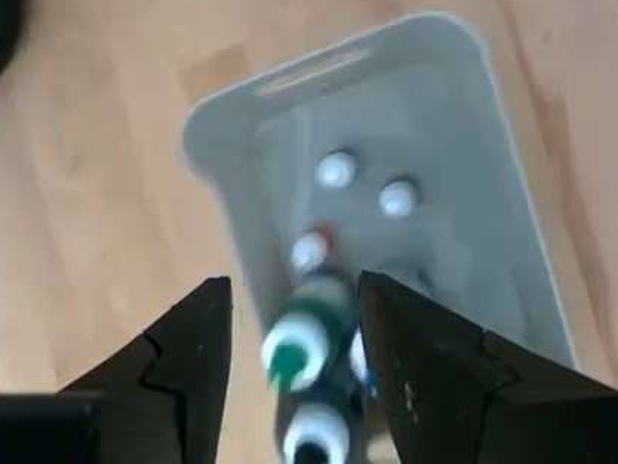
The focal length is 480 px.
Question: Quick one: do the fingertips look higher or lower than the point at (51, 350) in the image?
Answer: Higher.

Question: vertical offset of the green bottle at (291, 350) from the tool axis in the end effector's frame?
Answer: Down 7.1 centimeters.

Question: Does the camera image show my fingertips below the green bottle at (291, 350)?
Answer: No.

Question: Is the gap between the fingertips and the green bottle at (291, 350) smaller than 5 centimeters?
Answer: No.

